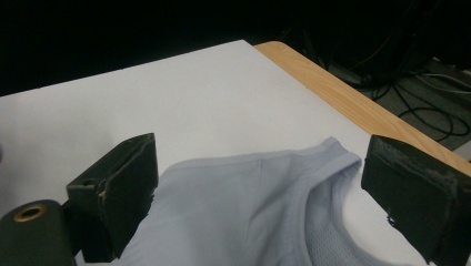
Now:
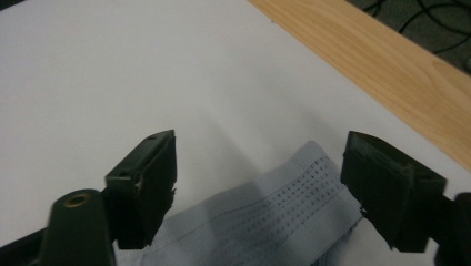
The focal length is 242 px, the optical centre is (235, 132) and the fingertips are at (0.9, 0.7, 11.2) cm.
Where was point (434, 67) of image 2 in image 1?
[400, 124]
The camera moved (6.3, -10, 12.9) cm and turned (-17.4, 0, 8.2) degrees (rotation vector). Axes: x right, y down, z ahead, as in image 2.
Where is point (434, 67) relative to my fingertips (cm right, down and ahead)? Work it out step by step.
Same point in image 1: (400, 124)
Lens distortion: small
Corrected for the turn = (400, 124) rotated by (17.4, 0, -8.2) degrees = (404, 21)
Parallax in y = 21 - 67 = -46 px
Pixels from centre = 21 - 132 = -111 px
Depth = (focal length · move down - pixels from centre · move ahead) / parallax = (242 · (-10) - (-111) · 12.9) / (-46) = (-2420 - (-1431.9)) / (-46) = -988.1 / (-46) = 21.5 cm
Right of the camera ≈ 17.9 cm
Down from the camera ≈ -5.9 cm
From the fingertips = (right, down, depth) - fingertips = (17.9, -5.9, 21.5) - (0.9, 0.7, 11.2) = (17.0, -6.6, 10.3) cm
Between the fingers? no
